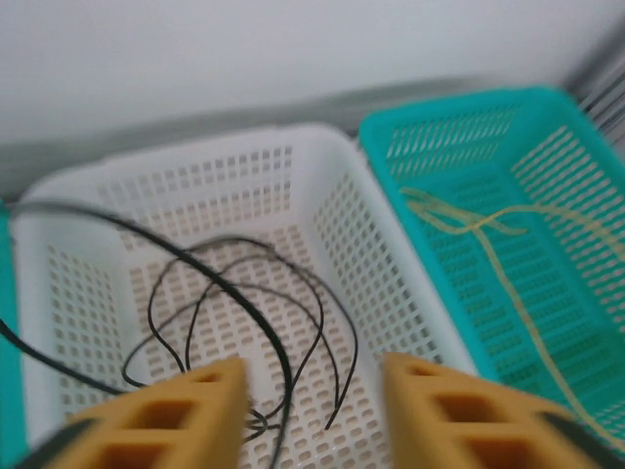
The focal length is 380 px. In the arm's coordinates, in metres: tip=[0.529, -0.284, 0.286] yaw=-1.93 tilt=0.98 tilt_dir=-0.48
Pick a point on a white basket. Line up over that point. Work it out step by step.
White basket: at (296, 188)
Spot straight below the gripper: (256, 423)
Gap right in the picture ~ 0.023 m
Gap up in the picture ~ 0.209 m
Picture right, in the arm's axes = (cos(yaw), sin(yaw)) = (cos(-1.93), sin(-1.93)) = (-0.352, -0.936)
Picture up, in the arm's axes = (-sin(yaw), cos(yaw)) = (0.936, -0.352)
Move = gap right * picture right + gap up * picture up = 0.023 * (-0.352, -0.936) + 0.209 * (0.936, -0.352) = (0.188, -0.095) m
Goal = tip + move = (0.529, -0.284) + (0.188, -0.095) = (0.717, -0.379) m
Length of the move = sqrt(0.188**2 + (-0.095)**2) = 0.211 m
Lined up to begin with (within 0.02 m)? 0.211 >= 0.02, so no
